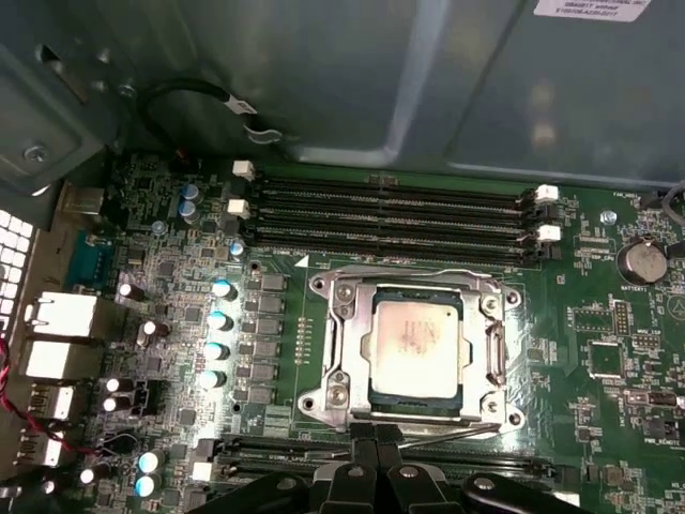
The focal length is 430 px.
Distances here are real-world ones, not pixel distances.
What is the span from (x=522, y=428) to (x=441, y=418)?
0.040m

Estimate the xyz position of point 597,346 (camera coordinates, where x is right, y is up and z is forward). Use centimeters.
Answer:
(12.3, -4.0, 20.2)

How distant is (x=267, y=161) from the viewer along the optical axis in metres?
0.224

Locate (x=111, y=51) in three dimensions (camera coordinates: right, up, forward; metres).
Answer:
(-0.083, 0.077, 0.152)

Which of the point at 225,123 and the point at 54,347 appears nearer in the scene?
the point at 54,347

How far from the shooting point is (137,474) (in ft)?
0.600

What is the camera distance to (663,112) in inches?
6.45

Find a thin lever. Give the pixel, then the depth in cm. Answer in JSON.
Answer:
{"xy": [452, 436], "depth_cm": 18.8}

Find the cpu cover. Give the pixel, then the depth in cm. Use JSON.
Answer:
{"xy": [340, 354], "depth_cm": 19.4}

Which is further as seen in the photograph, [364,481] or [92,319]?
[92,319]

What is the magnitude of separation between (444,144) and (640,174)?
10.3 centimetres

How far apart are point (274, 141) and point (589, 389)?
19.1cm

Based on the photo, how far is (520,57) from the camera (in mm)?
142

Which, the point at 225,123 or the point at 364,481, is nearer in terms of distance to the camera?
the point at 364,481

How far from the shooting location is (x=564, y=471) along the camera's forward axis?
0.558 ft

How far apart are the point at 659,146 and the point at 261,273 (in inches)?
7.46

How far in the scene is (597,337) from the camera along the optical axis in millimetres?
203

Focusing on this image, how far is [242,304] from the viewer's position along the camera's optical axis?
20.2cm

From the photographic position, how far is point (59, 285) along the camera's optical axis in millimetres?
186
